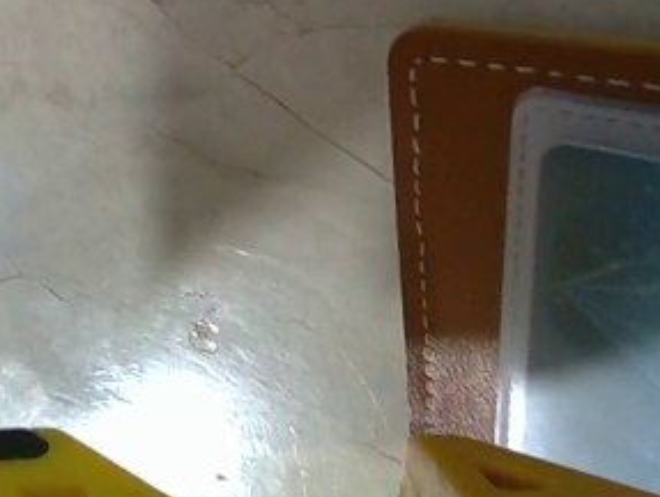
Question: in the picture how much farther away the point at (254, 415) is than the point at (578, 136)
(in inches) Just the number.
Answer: 3

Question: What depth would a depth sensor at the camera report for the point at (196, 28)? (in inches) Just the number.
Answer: 5

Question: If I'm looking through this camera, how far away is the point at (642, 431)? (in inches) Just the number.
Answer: 4

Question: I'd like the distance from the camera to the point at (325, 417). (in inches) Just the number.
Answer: 6

